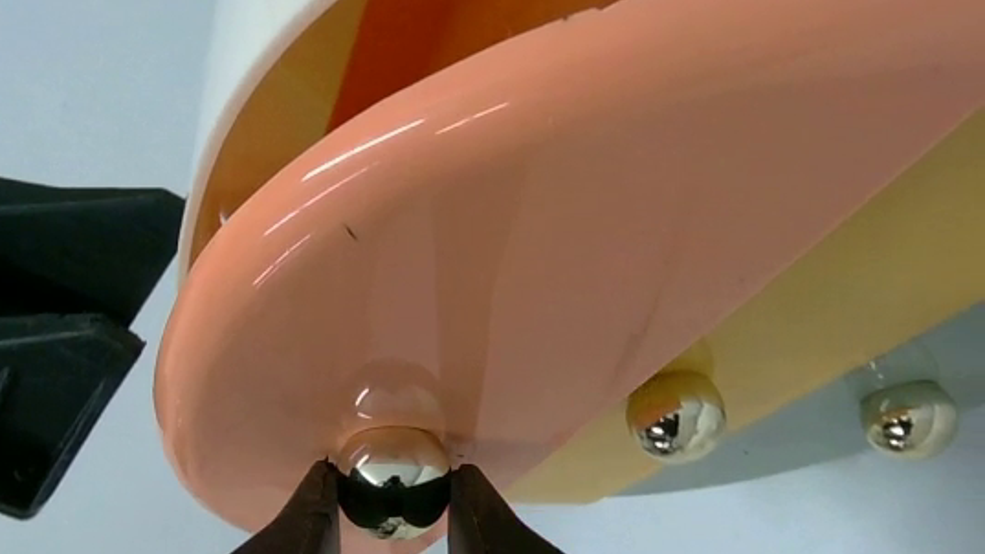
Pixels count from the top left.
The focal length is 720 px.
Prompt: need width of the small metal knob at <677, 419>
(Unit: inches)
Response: 0.9

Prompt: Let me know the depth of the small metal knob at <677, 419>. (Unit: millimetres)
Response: 167

